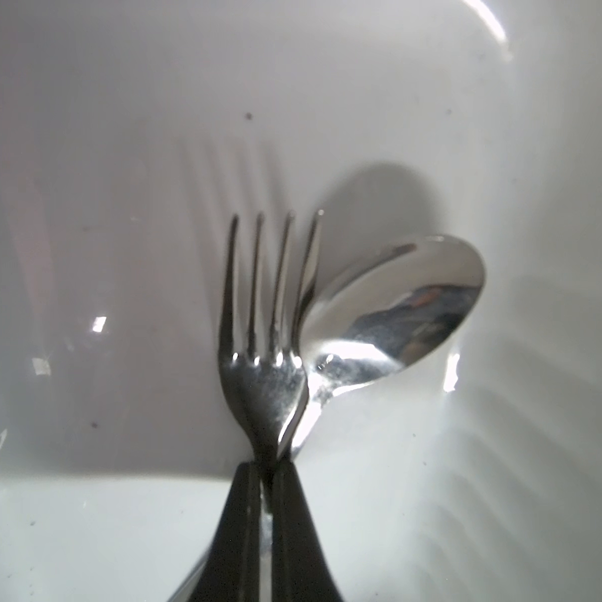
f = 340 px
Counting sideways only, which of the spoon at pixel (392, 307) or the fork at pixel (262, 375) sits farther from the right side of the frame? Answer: the fork
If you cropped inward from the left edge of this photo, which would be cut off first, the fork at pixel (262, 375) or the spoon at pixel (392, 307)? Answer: the fork
